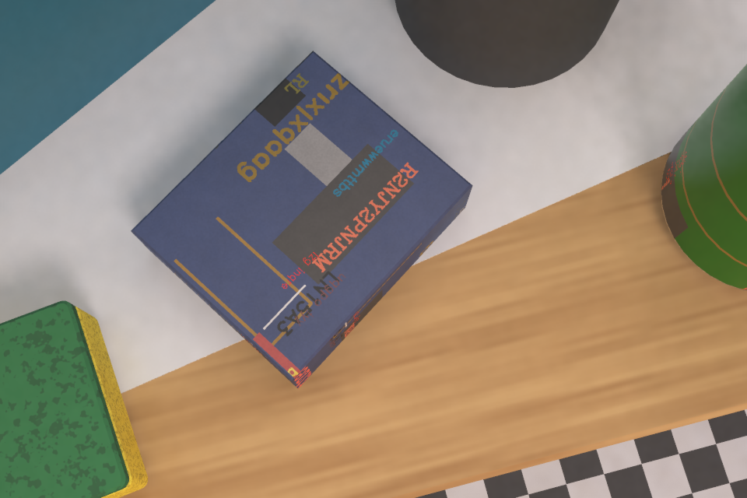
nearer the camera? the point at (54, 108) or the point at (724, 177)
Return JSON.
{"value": "point at (724, 177)"}
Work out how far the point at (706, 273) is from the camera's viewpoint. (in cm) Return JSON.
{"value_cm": 30.8}
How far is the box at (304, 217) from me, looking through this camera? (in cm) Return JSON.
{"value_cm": 29.0}
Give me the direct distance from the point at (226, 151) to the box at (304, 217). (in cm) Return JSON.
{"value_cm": 3.4}
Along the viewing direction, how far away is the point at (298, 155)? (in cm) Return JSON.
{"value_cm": 29.5}
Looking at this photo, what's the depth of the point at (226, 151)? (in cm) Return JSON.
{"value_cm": 29.5}
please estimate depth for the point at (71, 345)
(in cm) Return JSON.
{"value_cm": 27.6}
